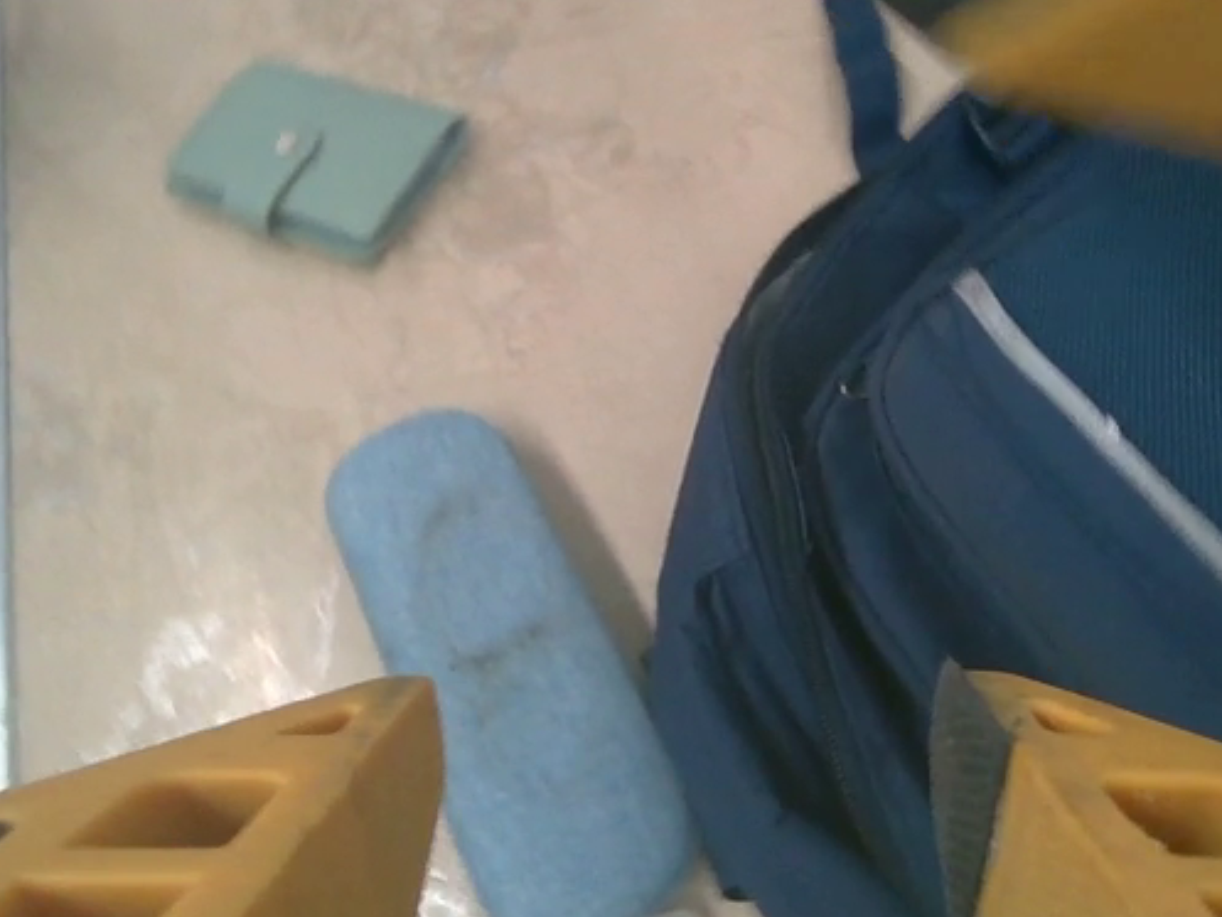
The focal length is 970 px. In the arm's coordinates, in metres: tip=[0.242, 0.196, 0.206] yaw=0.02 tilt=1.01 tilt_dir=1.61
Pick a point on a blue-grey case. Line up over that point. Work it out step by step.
Blue-grey case: at (497, 674)
Where the gripper would land: (713, 861)
Offset right in the picture ≈ -0.057 m
Offset up in the picture ≈ 0.045 m
Picture right, in the arm's axes = (cos(yaw), sin(yaw)) = (cos(0.02), sin(0.02)) = (1.000, 0.020)
Picture up, in the arm's axes = (-sin(yaw), cos(yaw)) = (-0.020, 1.000)
Move = offset right × picture right + offset up × picture up = -0.057 × (1.000, 0.020) + 0.045 × (-0.020, 1.000) = (-0.058, 0.044) m
Target = tip + move = (0.242, 0.196) + (-0.058, 0.044) = (0.184, 0.240) m
Distance to move = √((-0.058)² + 0.044²) = 0.073 m
Lined up before moving (within 0.02 m)? 0.073 ≥ 0.02, so no
